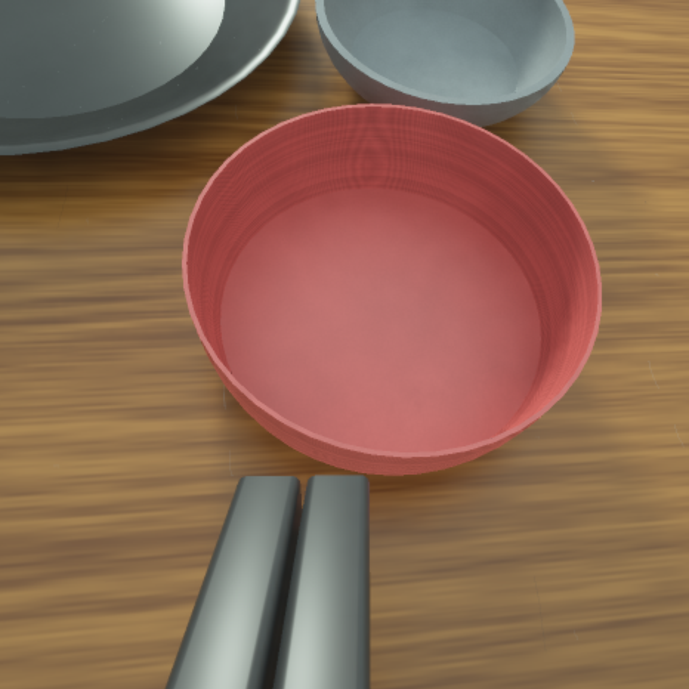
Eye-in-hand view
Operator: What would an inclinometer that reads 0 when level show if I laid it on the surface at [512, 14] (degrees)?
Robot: 55
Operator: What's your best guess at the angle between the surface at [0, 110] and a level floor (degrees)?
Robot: 2
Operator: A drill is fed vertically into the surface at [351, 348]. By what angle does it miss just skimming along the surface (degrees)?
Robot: 90
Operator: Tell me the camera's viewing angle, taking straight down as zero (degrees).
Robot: 27
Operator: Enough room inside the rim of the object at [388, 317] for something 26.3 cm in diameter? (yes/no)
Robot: no
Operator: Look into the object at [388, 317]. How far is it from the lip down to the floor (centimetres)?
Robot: 3.6
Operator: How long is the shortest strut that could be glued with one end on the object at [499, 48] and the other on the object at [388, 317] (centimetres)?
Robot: 1.6
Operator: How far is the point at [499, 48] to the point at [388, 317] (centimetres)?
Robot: 15.8
